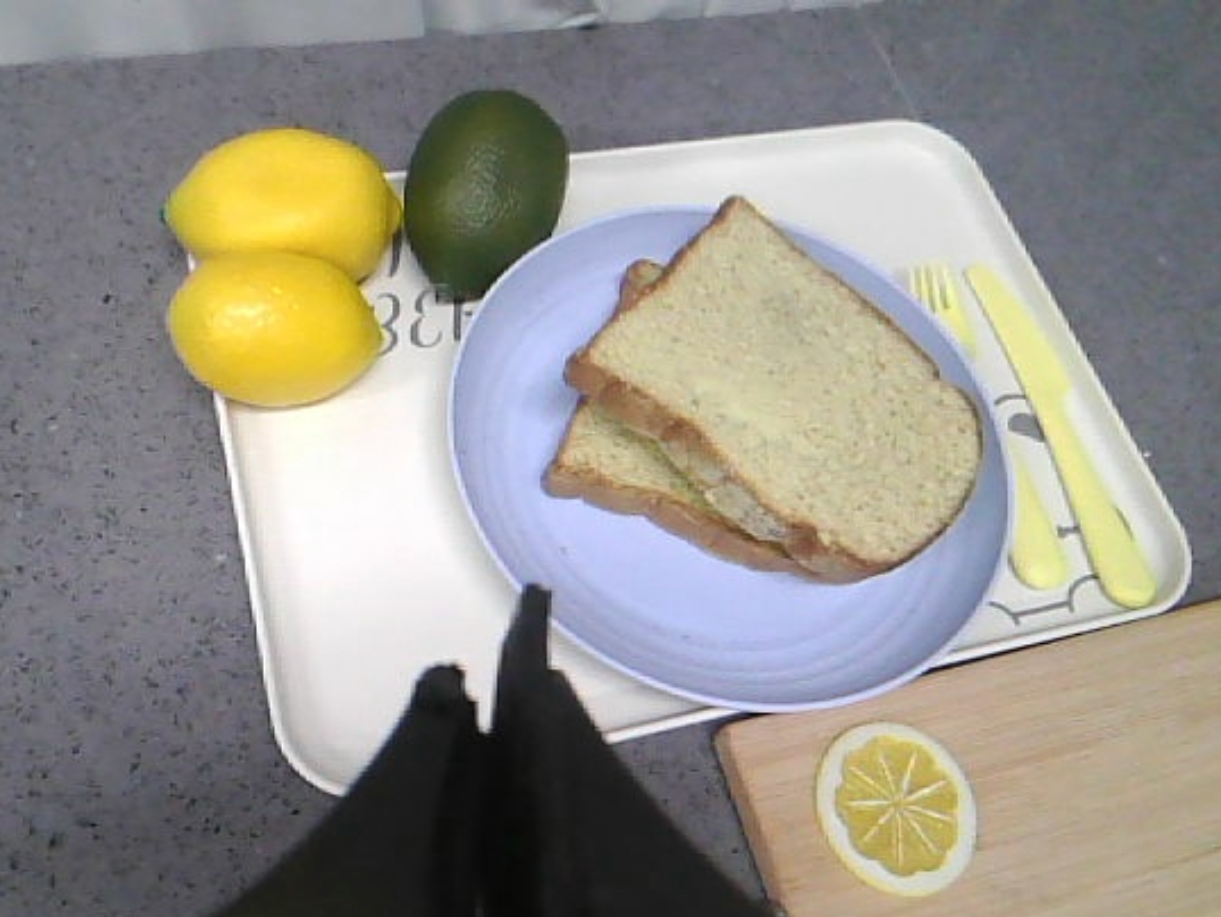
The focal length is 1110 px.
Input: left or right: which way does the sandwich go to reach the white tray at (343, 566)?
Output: left
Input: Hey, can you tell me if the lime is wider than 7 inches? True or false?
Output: False.
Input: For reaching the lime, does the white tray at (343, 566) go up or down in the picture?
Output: up
